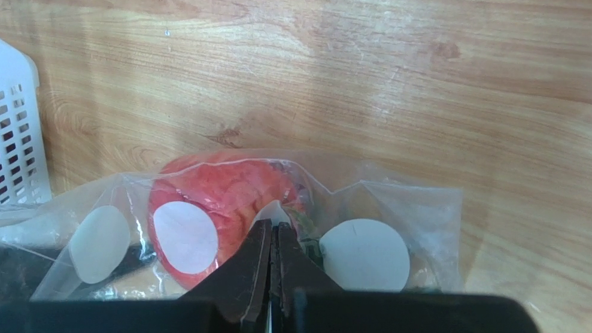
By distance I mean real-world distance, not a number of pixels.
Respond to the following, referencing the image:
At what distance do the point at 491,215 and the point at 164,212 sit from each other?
126 millimetres

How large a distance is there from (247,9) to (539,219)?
0.139 metres

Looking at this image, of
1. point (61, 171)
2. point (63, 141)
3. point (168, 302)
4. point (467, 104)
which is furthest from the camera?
point (61, 171)

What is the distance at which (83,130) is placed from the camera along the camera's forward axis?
0.888 feet

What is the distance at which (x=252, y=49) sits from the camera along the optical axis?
0.564ft

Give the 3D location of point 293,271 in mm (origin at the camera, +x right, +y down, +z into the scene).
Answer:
(-1, 25, 92)

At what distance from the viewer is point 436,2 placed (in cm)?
13.0

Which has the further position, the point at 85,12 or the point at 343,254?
the point at 85,12

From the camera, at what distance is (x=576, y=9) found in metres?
0.114

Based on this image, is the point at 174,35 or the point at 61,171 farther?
the point at 61,171

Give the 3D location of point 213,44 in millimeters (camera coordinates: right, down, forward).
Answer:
(-39, -57, 182)

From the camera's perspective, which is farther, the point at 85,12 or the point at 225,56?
the point at 85,12

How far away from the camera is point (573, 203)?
0.132 metres

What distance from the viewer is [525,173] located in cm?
13.6

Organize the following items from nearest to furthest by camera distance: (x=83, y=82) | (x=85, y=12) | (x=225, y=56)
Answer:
(x=225, y=56), (x=85, y=12), (x=83, y=82)

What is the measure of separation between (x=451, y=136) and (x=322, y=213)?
59 mm

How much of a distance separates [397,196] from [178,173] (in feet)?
0.296

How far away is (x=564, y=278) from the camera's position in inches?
5.62

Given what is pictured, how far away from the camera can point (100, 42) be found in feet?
0.732

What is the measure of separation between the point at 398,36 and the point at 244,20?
0.067 metres

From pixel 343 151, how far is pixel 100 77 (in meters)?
0.166

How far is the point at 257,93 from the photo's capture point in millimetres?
180

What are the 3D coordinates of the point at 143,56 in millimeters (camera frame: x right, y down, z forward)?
(-84, -60, 209)
